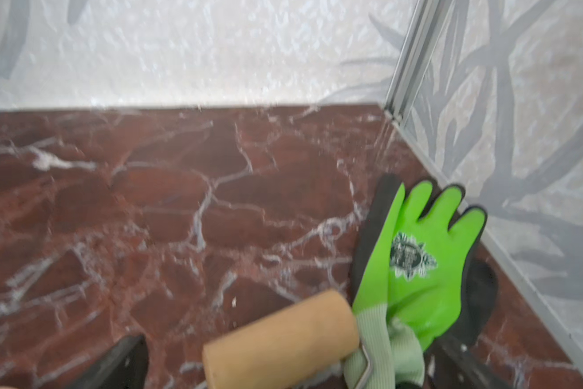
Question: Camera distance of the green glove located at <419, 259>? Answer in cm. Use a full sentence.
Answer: Along the camera's viewing axis, the green glove located at <419, 259> is 25.6cm out.

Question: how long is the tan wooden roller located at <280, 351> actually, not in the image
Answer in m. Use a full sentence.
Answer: The span of the tan wooden roller located at <280, 351> along its longest direction is 0.095m.

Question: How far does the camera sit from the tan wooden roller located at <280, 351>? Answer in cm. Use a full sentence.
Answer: The depth of the tan wooden roller located at <280, 351> is 17.8cm.

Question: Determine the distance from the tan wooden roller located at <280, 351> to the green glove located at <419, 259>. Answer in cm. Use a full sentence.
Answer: Measured point to point, the tan wooden roller located at <280, 351> and the green glove located at <419, 259> are 14.4cm apart.

